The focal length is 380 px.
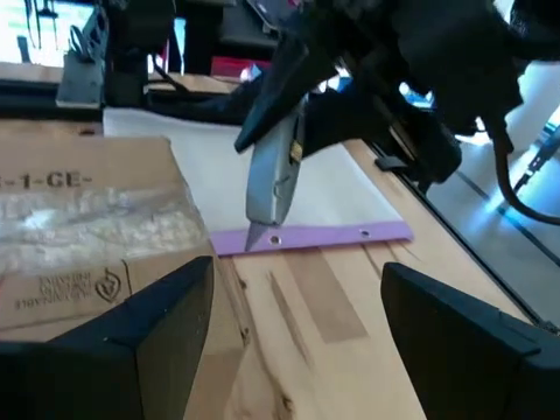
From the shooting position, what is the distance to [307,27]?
198 millimetres

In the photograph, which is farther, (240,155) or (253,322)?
(240,155)

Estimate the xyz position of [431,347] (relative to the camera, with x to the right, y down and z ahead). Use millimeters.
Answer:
(32, 29, 80)

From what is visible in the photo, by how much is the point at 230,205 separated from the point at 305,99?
20.0cm

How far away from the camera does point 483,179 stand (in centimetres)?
264.9

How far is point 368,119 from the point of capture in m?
0.23

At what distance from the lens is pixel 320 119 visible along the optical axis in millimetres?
236

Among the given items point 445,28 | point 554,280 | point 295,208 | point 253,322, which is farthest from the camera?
point 554,280

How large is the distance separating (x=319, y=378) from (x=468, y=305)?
0.24m

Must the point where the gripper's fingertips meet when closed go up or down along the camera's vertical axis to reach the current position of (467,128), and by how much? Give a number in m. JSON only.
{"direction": "up", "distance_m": 0.059}

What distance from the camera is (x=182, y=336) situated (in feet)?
0.25

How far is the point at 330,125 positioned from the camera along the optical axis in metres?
0.23

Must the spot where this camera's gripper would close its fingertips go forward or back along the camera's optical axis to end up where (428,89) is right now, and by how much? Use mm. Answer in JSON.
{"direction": "forward", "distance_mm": 68}

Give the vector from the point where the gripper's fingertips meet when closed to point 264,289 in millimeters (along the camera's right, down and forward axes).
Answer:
(-20, 52, 231)

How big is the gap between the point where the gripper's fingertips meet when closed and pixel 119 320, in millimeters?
56

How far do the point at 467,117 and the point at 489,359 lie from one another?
148 mm

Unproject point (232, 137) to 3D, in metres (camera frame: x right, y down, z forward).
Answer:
(-0.067, -0.102, 0.527)

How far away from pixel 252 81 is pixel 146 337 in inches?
20.51

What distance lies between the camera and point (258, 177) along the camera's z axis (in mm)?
215

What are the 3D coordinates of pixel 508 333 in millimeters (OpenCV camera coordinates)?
(39, 21, 66)

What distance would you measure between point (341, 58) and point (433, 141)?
0.08 meters

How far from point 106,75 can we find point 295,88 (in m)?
0.35

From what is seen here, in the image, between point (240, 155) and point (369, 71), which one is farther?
point (240, 155)

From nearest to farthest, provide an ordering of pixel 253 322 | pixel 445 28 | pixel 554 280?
pixel 445 28 → pixel 253 322 → pixel 554 280

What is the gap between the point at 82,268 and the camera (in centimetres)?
16.1

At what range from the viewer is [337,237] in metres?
0.42

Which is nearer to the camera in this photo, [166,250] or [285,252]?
[166,250]
